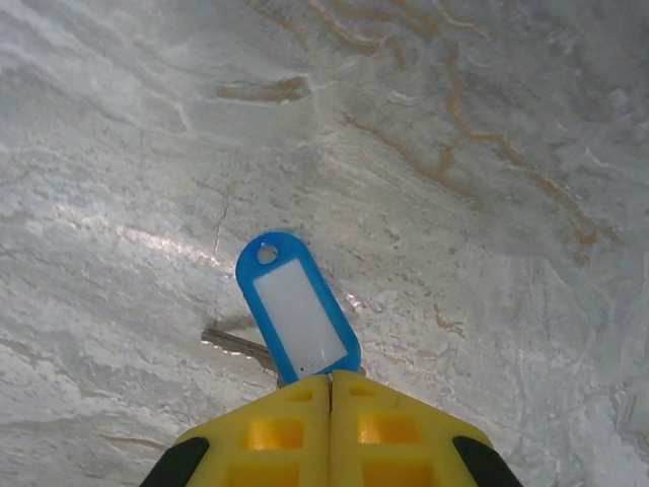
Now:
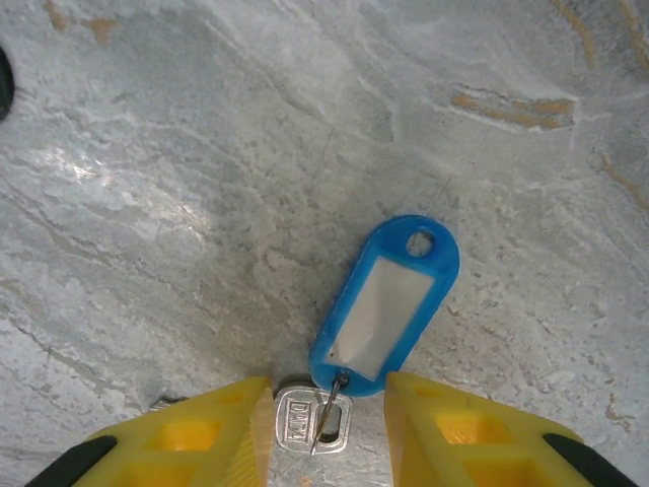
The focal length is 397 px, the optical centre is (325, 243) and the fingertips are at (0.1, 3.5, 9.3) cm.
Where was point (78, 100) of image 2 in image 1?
out of view
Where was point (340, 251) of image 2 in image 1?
[176, 219]
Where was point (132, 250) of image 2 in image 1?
[28, 244]
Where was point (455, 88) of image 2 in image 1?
[217, 84]
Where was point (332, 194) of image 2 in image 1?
[156, 177]
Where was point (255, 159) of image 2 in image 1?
[95, 161]
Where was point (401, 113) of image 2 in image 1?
[185, 109]
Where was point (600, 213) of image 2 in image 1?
[360, 155]
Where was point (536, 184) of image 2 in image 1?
[302, 142]
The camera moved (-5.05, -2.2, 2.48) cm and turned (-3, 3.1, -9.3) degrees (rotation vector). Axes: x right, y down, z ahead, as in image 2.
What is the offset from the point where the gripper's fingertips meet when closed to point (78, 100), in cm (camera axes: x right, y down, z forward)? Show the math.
Match in image 1: out of view, so can't triangulate
Estimated depth ~ 7.5 cm
Right of the camera = (x - centre x) * depth / focal length = (78 - 325) * 7.5 / 397 = -4.7 cm
Down from the camera = (y - centre y) * depth / focal length = (100 - 243) * 7.5 / 397 = -2.7 cm
From the fingertips = (right, down, depth) - fingertips = (-4.7, -2.7, 7.5) - (0.1, 3.5, 9.3) = (-4.8, -6.2, -1.8) cm
Between the fingers? no
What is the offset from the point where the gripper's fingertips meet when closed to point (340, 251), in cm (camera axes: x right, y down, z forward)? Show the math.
Match in image 1: (176, 219)
Lens distortion: small
Corrected for the turn = (176, 219) rotated by (3, -3.1, 9.3) degrees = (158, 171)
Parallax in x = 158 - 340 = -182 px
Pixels from centre = 158 - 325 = -167 px
Depth = (focal length * move right - pixels from centre * move ahead) / parallax = (397 * (-5.05) - (-167) * 2.48) / (-182) = (-2004.85 - (-414.16)) / (-182) = -1590.69 / (-182) = 8.7 cm
Right of the camera = (x - centre x) * depth / focal length = (340 - 325) * 8.7 / 397 = 0.3 cm
Down from the camera = (y - centre y) * depth / focal length = (251 - 243) * 8.7 / 397 = 0.2 cm
From the fingertips = (right, down, depth) - fingertips = (0.3, 0.2, 8.7) - (0.1, 3.5, 9.3) = (0.2, -3.3, -0.6) cm
Between the fingers? no
